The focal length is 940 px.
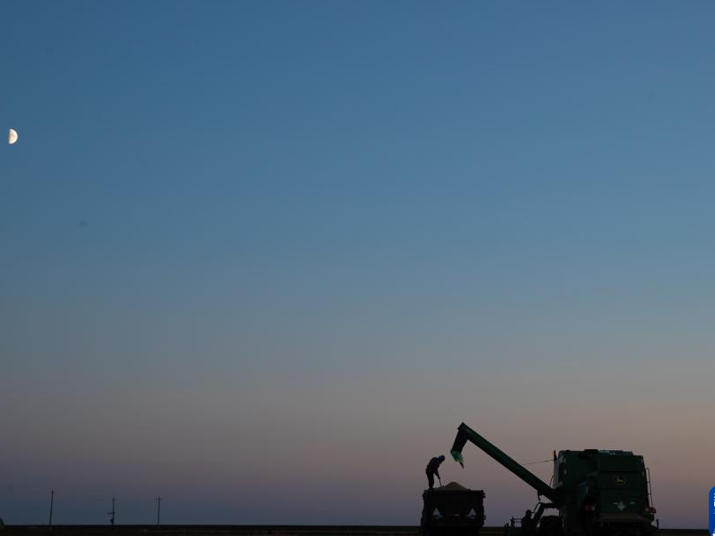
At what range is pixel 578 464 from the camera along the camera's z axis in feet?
150

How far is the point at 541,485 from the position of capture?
47830 mm

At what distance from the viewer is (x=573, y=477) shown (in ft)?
149

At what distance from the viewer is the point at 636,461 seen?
43.2 meters

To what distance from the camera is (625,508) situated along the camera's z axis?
42.1 metres

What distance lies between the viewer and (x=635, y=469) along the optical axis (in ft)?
141

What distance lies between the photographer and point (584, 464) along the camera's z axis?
45.5 m

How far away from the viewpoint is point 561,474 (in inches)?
1831
